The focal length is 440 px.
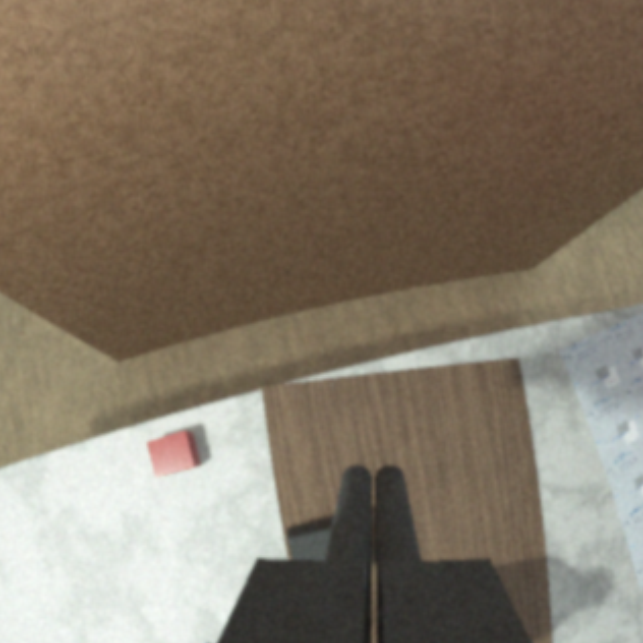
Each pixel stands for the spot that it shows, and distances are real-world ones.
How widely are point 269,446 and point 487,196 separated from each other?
586 millimetres

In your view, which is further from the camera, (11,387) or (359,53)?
(11,387)

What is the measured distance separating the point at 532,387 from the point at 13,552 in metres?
0.531

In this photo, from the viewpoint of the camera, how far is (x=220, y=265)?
2.451ft

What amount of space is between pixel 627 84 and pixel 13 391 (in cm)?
144.0

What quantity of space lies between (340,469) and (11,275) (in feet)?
1.756

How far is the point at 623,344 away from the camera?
0.409 meters

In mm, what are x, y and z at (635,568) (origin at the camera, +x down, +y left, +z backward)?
(256, -341, -335)

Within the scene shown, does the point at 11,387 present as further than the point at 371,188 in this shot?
Yes

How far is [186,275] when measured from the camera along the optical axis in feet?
2.434

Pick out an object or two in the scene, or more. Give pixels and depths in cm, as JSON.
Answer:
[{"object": "block", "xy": [173, 454], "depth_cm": 32.1}]

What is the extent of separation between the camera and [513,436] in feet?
1.209

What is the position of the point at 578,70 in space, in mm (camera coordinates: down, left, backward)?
(-318, -279, -406)

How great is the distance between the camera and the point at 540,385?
0.387 m

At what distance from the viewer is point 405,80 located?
1.377 ft

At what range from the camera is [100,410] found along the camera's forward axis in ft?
3.331

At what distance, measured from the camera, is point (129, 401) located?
3.366 feet
